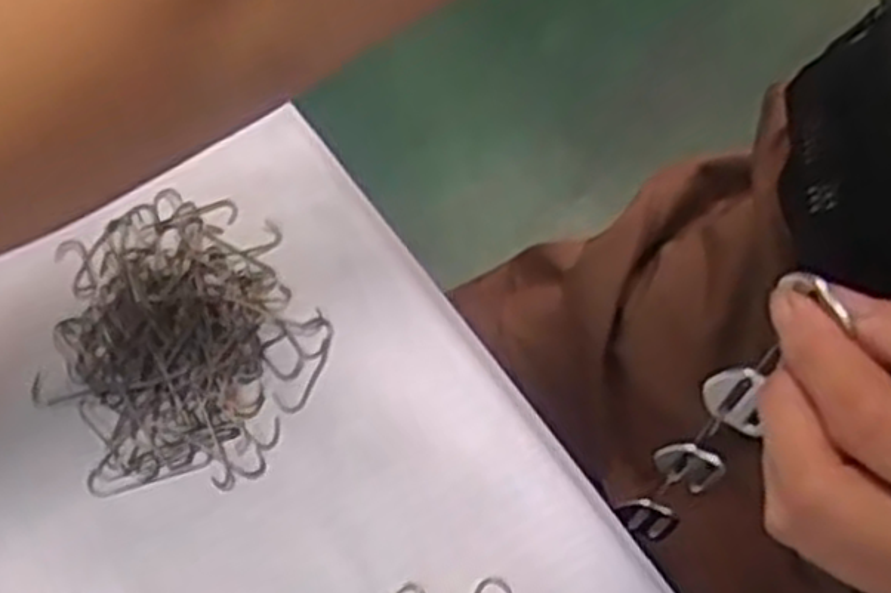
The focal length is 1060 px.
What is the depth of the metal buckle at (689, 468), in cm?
38.7
